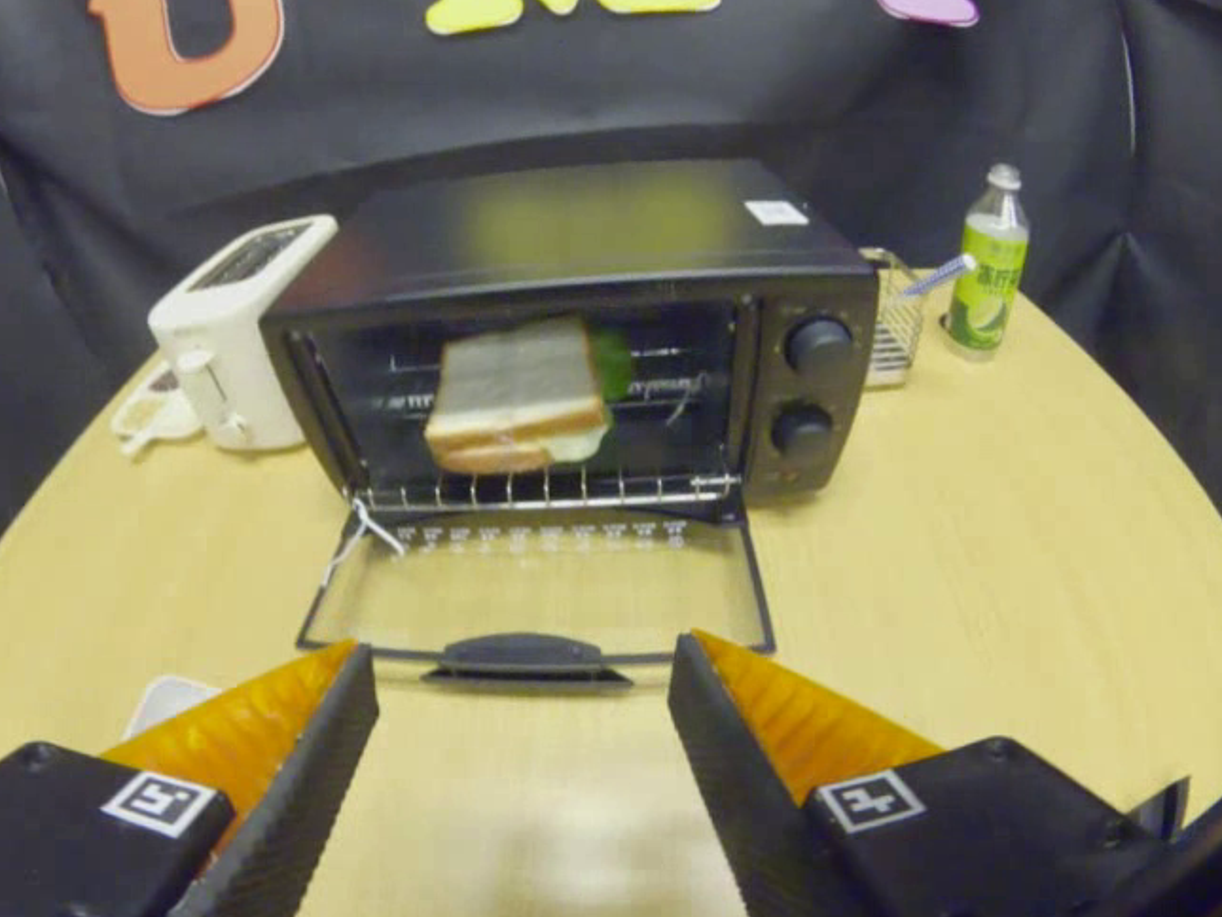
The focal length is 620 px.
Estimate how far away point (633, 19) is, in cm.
54.6
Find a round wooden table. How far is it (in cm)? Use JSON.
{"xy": [1003, 609], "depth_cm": 26.4}
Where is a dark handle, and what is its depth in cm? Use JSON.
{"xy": [520, 656], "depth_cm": 27.5}
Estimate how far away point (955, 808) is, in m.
0.054
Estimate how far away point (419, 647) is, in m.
0.323
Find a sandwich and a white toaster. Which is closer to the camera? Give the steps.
Sandwich: pixel (520, 395), depth ≈ 33.2 cm
White toaster: pixel (228, 334), depth ≈ 41.4 cm
Compare the depths: 33.2 < 41.4
Answer: sandwich
